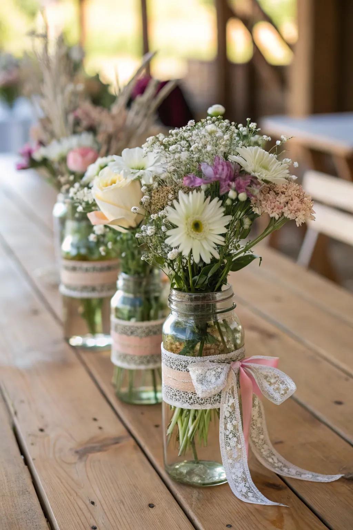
How long is the clear glass jar at (194, 341) please?
a. 0.64 m
b. 0.17 m
c. 0.09 m
d. 0.33 m

b

How long is the flower bouquet at (202, 296) please?
a. 0.20 m
b. 0.12 m
c. 0.08 m
d. 0.34 m

d

Depth reading at the lace ribbon wrap at (224, 396)?
a. 0.89 m
b. 1.65 m
c. 0.26 m
d. 0.48 m

a

